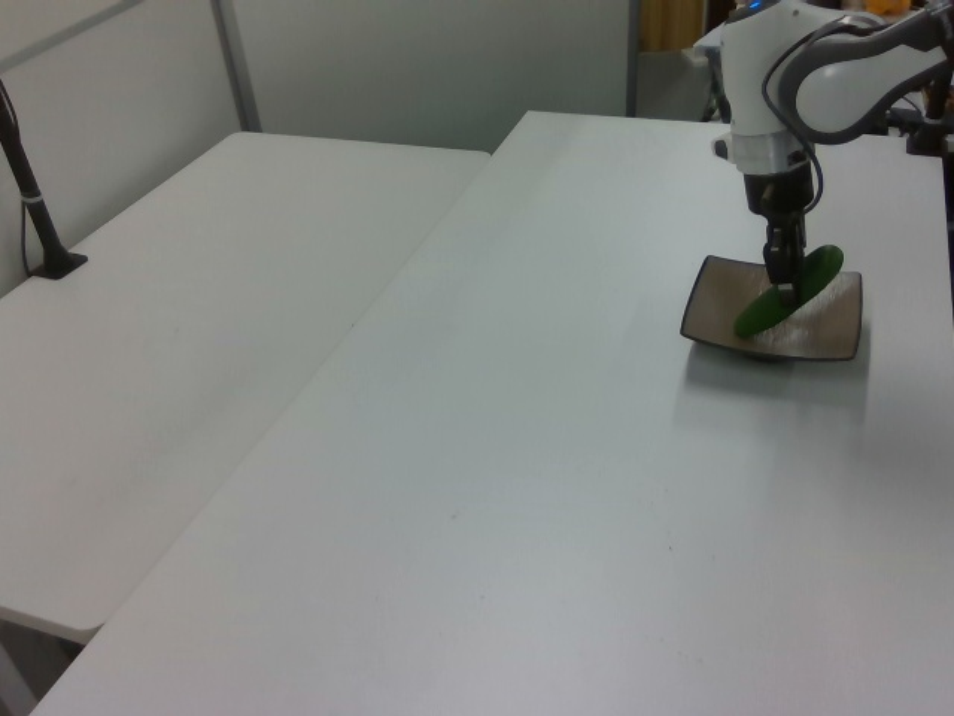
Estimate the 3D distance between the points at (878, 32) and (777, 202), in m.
0.206
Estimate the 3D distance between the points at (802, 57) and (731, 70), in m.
0.109
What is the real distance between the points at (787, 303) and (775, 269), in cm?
6.8
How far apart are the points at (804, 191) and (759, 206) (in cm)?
5.1
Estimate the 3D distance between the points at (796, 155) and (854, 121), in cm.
13.4
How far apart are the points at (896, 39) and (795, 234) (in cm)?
28.4
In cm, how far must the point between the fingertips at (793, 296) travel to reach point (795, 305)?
3.2
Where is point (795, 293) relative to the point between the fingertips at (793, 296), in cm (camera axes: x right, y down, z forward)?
-0.9, -0.2, -3.2
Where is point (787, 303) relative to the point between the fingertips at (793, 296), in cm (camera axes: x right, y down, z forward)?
-1.7, 1.1, -2.7
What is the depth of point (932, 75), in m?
0.841
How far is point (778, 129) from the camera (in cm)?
99.9
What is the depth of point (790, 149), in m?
1.010
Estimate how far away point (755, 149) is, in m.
1.020
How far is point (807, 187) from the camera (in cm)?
104.7
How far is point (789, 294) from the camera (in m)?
1.110
